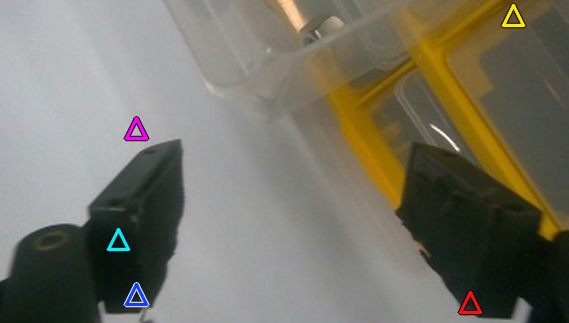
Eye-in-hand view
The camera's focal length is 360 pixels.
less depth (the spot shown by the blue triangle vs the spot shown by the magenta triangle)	The spot shown by the blue triangle.
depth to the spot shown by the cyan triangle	7 centimetres.
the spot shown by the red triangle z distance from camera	8 centimetres.
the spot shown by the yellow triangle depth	13 centimetres.
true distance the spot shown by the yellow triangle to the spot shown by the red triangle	10 centimetres.
